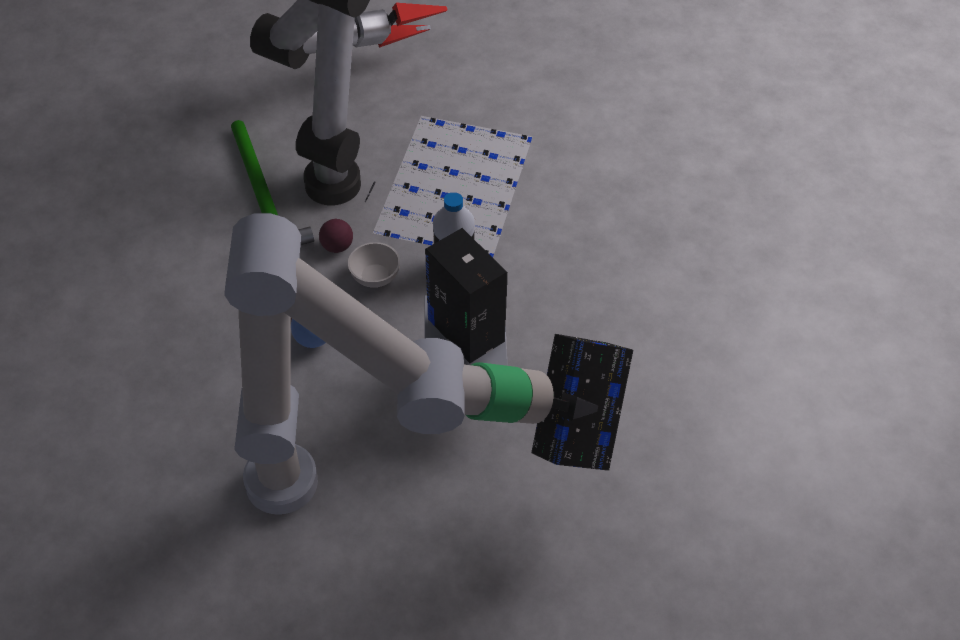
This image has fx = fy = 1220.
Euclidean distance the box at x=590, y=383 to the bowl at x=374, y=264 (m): 0.56
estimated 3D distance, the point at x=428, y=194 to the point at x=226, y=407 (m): 0.53
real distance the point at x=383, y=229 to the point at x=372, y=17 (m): 0.39
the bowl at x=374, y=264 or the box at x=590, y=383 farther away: bowl
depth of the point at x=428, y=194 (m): 2.12
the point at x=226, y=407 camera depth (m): 1.85
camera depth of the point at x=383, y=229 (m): 2.07
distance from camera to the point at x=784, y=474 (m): 1.79
